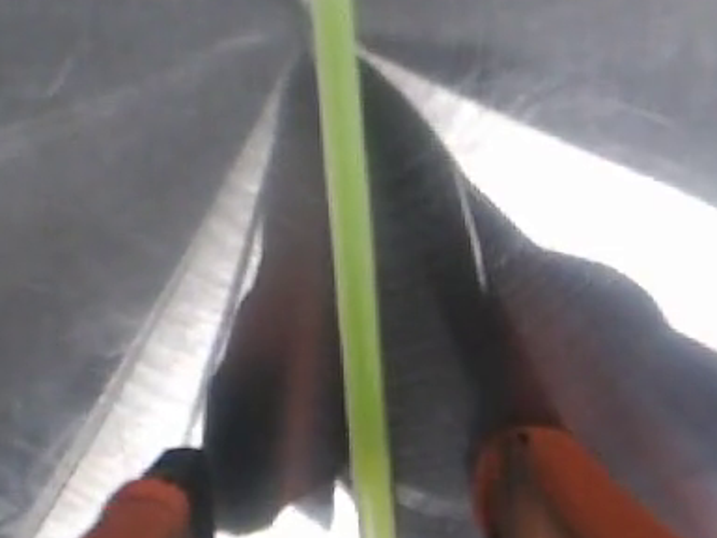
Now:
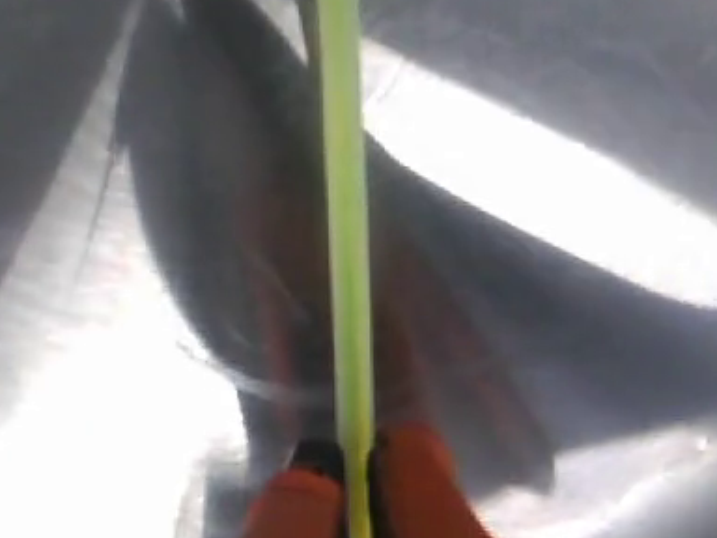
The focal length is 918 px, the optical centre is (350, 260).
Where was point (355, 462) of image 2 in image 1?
on the gripper
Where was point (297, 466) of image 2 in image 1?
on the gripper
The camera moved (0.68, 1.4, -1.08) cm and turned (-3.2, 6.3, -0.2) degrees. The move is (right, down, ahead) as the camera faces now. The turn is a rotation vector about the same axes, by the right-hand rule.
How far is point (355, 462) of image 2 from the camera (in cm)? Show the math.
Same point in image 1: it moves with the camera, so can't triangulate
Depth by eye ≈ 10.8 cm
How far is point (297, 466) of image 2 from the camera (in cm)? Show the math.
Same point in image 1: it moves with the camera, so can't triangulate
Depth by eye ≈ 10.5 cm
